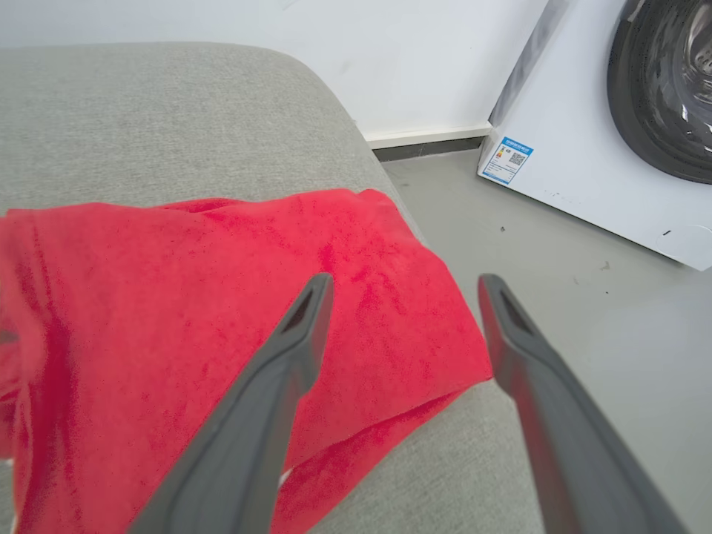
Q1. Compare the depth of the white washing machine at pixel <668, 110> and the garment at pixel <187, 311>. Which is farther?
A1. white washing machine

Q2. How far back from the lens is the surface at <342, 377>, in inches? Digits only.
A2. 6.8

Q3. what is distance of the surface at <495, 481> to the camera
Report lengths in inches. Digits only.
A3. 7.2

